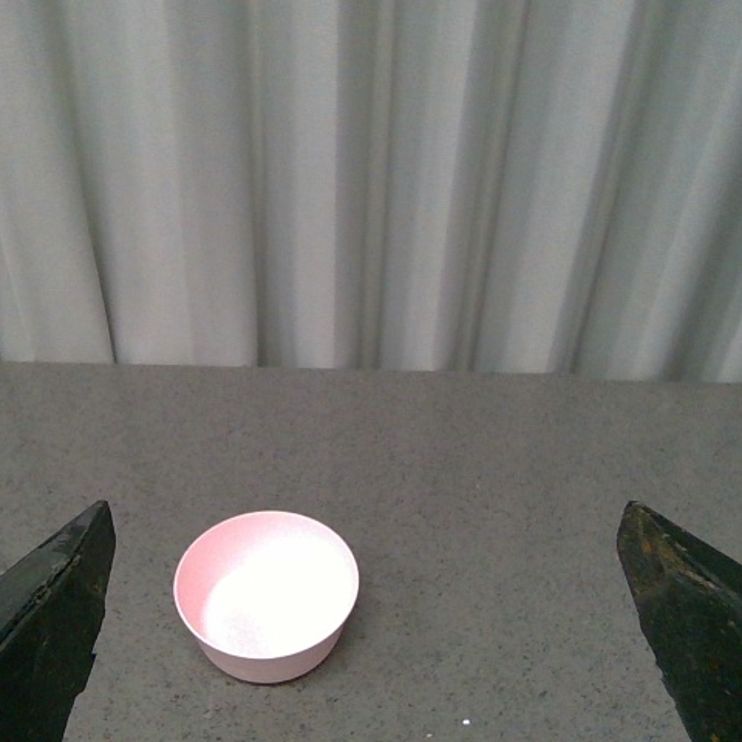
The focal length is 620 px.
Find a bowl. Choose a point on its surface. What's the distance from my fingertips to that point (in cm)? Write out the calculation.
Where the fingertips would meet: at (352, 516), depth ~ 10.0 cm
Bowl: at (266, 583), depth ~ 45.4 cm
Forward = object depth - fingertip depth = 45.4 - 10.0 = 35.4 cm
Right of the fingertips ~ -3.5 cm
Down from the fingertips ~ 12.9 cm
Distance = sqrt(forward**2 + right**2 + down**2) = sqrt(35.4**2 + (-3.5)**2 + 12.9**2) = 37.8 cm
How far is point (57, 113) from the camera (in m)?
0.597
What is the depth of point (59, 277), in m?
0.679
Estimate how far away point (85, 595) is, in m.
0.088
